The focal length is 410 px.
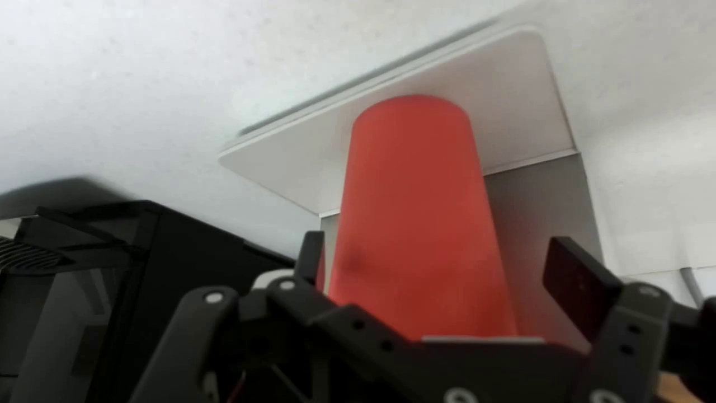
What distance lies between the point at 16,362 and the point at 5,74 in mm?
289

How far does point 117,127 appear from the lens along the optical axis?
0.252 m

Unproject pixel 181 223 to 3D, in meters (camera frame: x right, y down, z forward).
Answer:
(-0.161, 0.017, 0.368)

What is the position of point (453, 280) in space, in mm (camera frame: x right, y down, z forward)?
(33, 27, 144)

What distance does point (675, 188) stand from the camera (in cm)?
29.1

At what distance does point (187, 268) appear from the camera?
36.4 cm

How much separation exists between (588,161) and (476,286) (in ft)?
0.549

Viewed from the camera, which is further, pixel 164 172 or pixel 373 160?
pixel 164 172

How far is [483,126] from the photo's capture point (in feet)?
0.665

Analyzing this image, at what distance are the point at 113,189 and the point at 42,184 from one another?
0.055 m

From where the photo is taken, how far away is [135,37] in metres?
0.187

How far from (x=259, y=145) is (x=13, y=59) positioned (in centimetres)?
12.5

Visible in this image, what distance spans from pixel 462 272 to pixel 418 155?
0.051 metres

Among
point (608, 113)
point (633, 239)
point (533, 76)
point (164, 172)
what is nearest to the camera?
point (533, 76)

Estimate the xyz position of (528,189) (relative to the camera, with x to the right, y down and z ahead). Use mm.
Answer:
(92, -8, 226)

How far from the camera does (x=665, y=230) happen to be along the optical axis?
14.07 inches

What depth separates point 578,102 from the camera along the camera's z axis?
214 millimetres

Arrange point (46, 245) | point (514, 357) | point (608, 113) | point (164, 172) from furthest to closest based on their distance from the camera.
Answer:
point (46, 245)
point (164, 172)
point (608, 113)
point (514, 357)

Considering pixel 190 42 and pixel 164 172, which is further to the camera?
pixel 164 172

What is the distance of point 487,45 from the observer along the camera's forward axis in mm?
159

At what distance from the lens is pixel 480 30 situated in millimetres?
165

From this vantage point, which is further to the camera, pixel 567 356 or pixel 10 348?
pixel 10 348

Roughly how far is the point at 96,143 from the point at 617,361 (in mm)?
301
